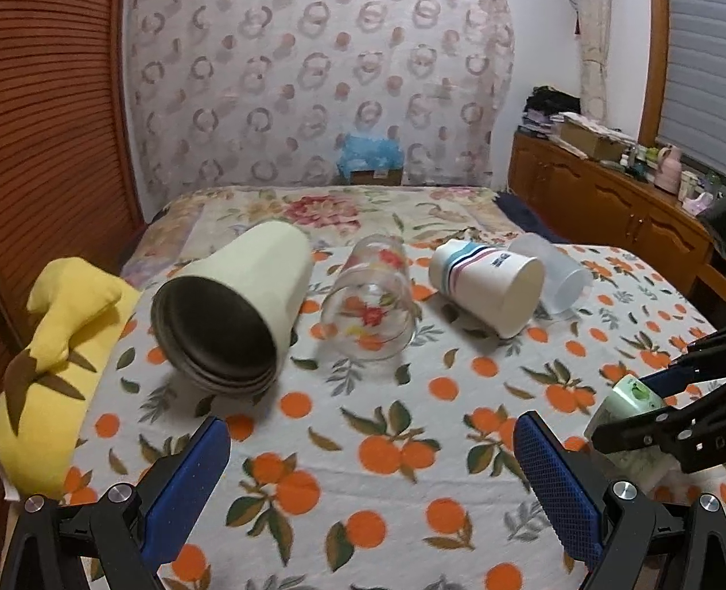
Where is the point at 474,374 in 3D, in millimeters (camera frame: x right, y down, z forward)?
(83, 58, 247)

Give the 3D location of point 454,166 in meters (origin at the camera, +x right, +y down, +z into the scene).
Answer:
(0.584, -0.838, 2.135)

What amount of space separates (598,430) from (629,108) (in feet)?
7.523

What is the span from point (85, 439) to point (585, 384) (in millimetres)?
379

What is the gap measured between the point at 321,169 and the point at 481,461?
6.920 feet

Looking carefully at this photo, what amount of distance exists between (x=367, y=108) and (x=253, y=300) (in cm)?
205.9

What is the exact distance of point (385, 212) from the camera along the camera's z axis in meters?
1.235

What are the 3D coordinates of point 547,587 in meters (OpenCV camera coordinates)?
(0.094, 0.148, 0.115)

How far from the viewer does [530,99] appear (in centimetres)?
192.1

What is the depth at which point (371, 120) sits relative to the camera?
195.6cm

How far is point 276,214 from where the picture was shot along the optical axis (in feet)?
3.915

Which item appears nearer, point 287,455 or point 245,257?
point 287,455

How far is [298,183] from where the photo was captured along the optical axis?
209.4 cm

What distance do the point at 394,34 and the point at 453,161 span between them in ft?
2.973

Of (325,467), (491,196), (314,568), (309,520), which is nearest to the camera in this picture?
(314,568)

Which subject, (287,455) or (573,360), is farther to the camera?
(573,360)

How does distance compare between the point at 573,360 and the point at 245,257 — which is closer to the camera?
the point at 245,257

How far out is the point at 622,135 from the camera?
1.438 m

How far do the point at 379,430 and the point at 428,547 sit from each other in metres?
0.080

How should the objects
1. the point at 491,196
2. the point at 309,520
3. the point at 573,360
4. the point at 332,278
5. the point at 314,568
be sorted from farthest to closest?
the point at 491,196 → the point at 332,278 → the point at 573,360 → the point at 309,520 → the point at 314,568

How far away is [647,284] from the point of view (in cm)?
37.8

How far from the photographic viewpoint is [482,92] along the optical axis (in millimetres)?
1869

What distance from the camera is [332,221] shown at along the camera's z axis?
3.783 feet
